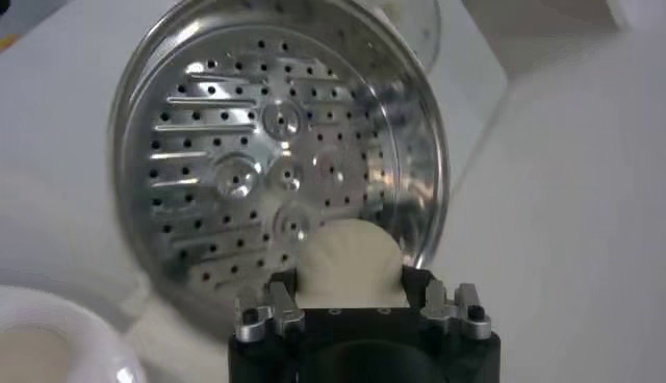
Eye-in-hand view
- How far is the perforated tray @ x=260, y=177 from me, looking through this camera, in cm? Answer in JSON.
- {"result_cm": 32.3}
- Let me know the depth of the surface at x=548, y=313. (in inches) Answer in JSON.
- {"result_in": 16.7}
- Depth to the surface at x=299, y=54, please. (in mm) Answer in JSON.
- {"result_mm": 348}
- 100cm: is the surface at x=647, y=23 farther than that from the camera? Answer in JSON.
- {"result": false}
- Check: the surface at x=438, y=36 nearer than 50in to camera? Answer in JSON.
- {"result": true}
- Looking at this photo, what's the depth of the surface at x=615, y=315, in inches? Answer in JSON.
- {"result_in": 14.8}
